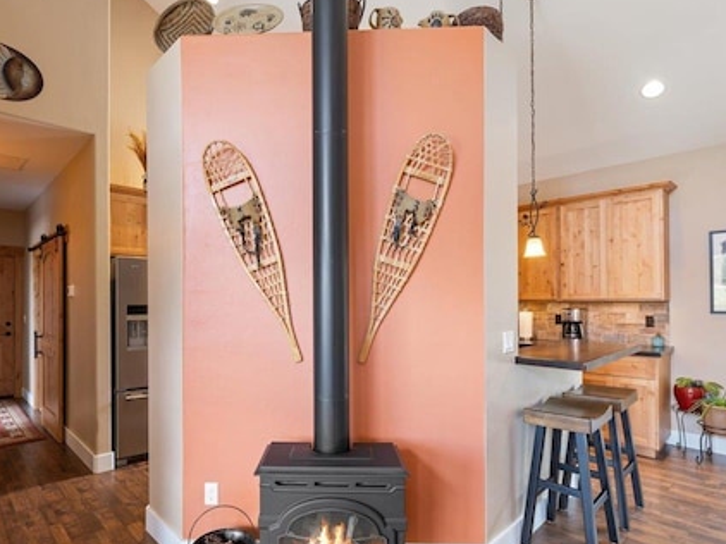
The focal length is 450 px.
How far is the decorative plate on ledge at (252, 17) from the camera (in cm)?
230.3
